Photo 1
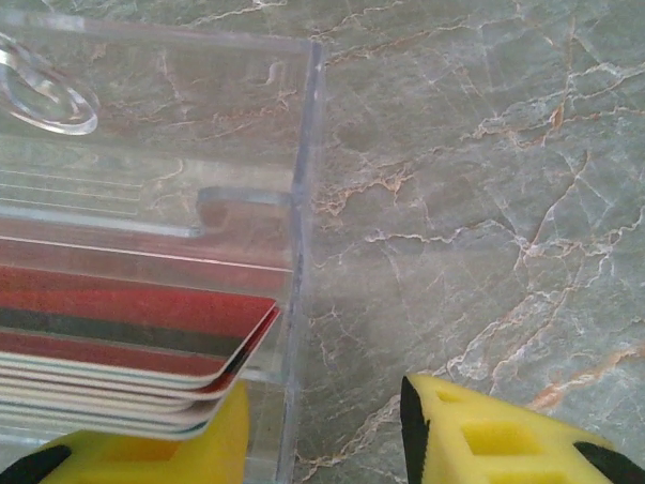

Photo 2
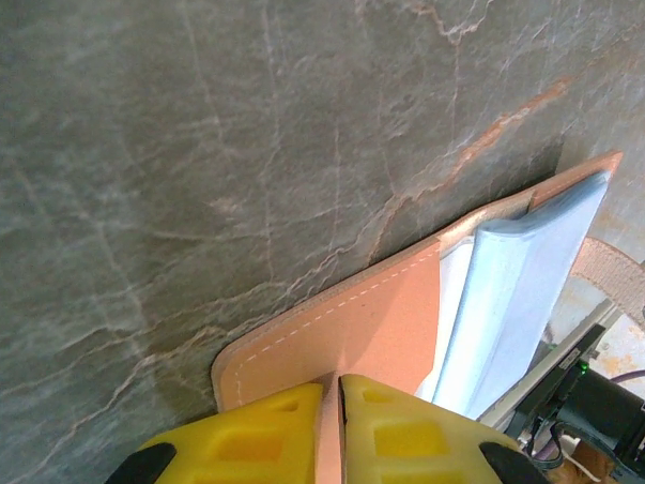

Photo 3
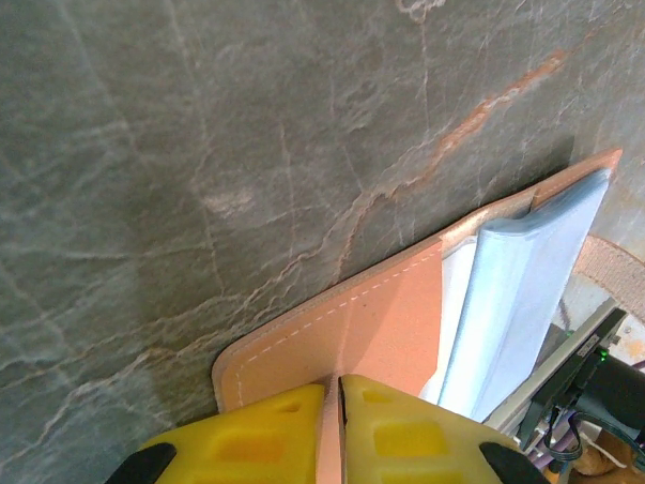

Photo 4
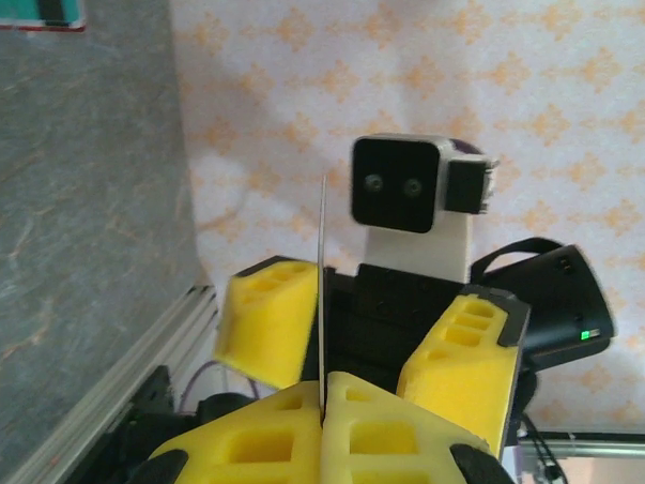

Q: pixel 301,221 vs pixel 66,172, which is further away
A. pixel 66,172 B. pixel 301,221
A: B.
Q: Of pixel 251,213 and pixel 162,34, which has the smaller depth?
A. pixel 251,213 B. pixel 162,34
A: B.
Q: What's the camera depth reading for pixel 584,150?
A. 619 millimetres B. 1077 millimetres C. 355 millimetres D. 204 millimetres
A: A.
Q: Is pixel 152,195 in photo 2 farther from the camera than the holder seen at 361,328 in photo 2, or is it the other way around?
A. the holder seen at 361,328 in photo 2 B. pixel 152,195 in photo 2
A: A.
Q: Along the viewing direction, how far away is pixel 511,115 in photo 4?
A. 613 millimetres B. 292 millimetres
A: A.
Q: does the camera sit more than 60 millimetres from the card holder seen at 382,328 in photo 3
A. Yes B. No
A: A.
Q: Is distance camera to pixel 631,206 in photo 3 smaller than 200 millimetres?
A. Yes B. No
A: B.
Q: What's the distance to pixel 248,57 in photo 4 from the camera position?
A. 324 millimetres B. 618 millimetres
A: B.
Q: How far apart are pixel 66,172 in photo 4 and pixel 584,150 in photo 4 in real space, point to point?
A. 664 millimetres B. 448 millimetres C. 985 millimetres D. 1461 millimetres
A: A.
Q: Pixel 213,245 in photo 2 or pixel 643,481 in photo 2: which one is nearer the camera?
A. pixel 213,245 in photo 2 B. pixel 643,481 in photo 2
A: A.
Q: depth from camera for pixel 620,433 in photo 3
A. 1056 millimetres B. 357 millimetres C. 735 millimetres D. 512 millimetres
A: B.
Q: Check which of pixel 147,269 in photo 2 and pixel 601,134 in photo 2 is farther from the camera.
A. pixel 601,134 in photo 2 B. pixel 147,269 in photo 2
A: A.
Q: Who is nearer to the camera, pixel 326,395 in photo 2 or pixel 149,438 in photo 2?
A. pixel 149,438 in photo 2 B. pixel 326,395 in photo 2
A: A.
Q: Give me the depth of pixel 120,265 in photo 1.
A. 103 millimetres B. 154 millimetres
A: B.
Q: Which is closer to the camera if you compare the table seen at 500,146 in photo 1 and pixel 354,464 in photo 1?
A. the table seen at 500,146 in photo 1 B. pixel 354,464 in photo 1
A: B.
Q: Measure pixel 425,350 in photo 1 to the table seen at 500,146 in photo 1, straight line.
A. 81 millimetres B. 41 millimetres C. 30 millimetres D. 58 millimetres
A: A.
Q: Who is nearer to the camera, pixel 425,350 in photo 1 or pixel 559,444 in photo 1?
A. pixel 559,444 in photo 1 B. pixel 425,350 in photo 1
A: A.
